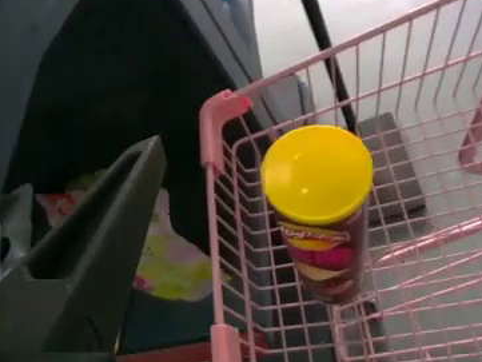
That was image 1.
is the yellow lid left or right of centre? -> Right.
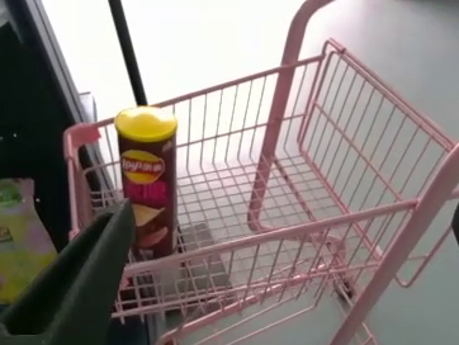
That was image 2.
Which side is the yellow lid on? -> Left.
